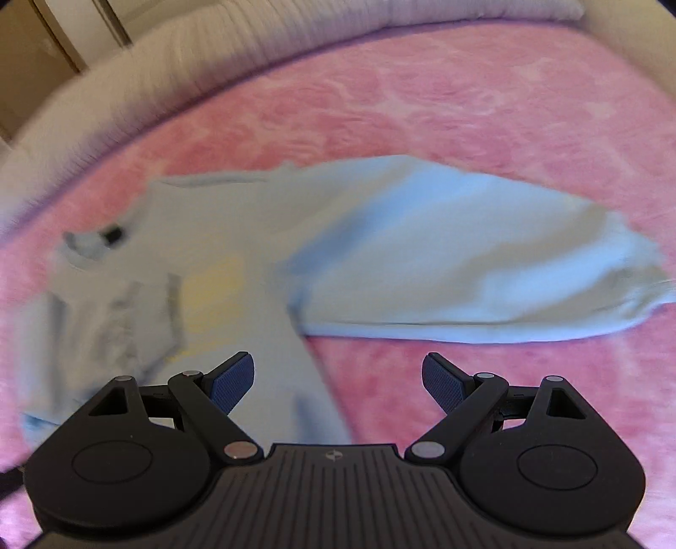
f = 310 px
depth to the pink blanket at 464,105 (centimetres): 31.8
the spot at pixel 393,186 depth value (centimetres): 28.9
the shirt at 443,253 range from camera (centimetres): 25.0
